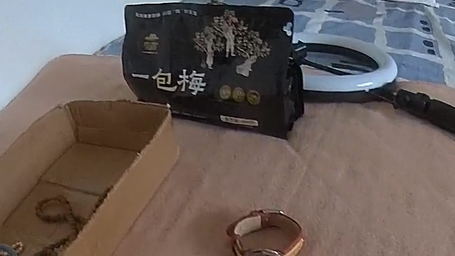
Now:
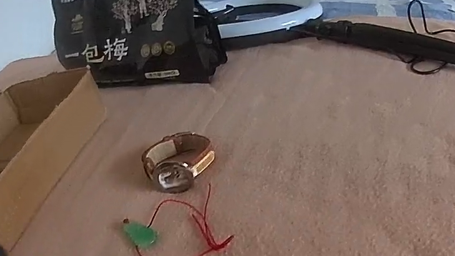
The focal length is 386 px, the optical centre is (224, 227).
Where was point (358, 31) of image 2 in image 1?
[435, 109]
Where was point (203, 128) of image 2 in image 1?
[287, 201]
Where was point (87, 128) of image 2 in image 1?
[161, 172]
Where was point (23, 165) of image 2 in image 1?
[102, 221]
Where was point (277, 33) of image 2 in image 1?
[356, 94]
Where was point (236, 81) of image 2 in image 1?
[315, 144]
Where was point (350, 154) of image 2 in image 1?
out of view
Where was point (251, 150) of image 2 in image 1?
[337, 240]
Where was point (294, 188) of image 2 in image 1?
out of view
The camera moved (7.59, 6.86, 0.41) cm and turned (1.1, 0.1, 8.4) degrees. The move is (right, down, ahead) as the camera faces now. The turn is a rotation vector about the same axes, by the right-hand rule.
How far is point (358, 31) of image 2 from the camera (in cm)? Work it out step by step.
Match in image 1: (435, 109)
Lens distortion: too large to triangulate
Depth ≈ 42.3 cm
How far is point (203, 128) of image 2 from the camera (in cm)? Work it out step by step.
Match in image 1: (287, 201)
Lens distortion: small
Corrected for the turn = (287, 201) rotated by (-1.1, -0.1, -8.4) degrees = (282, 200)
Shift in x = 282 − 203 = 79 px
Pixels from centre = 282 − 224 = 58 px
Depth = (focal length × move right − pixels from centre × move ahead) / shift = (386 × 7.59 − 58 × 0.41) / 79 = (2929.74 − 23.78) / 79 = 2905.96 / 79 = 36.8 cm
